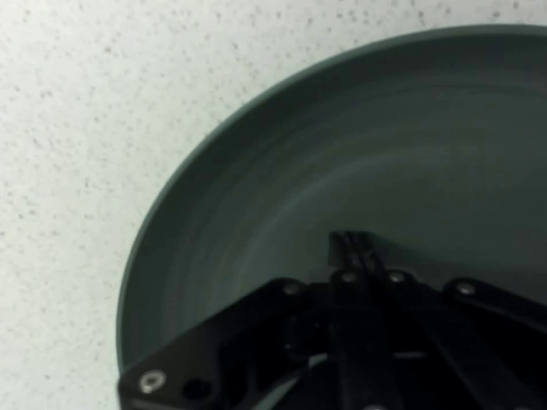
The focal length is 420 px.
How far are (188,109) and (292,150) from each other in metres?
0.045

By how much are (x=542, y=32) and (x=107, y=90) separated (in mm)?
160

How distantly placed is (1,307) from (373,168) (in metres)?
0.194

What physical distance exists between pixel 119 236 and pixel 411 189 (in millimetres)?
129

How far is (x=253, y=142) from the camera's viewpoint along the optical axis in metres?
0.169

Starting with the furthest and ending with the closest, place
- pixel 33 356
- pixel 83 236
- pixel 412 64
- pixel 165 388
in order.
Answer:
pixel 33 356, pixel 83 236, pixel 412 64, pixel 165 388

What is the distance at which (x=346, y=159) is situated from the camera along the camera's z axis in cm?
16.8

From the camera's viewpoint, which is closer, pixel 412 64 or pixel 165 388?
pixel 165 388

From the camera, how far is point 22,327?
0.697 feet

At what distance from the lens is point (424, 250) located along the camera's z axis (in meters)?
0.176

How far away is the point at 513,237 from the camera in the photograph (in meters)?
0.169

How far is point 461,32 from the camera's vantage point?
14.2 cm

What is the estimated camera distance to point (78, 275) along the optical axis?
200mm

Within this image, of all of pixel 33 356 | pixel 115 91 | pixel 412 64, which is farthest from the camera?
pixel 33 356

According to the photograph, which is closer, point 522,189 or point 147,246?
point 522,189

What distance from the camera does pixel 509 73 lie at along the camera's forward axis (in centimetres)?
14.8

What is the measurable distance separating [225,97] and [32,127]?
0.283 ft

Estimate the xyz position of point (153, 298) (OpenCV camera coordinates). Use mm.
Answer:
(-56, 43, 194)

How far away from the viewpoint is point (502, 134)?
15.7 cm

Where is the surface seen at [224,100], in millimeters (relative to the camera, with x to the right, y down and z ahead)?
(-20, -42, 167)

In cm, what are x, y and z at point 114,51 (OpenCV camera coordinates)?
(-6.3, -6.1, 16.6)

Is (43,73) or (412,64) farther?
(43,73)

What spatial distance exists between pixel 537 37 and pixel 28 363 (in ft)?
0.884
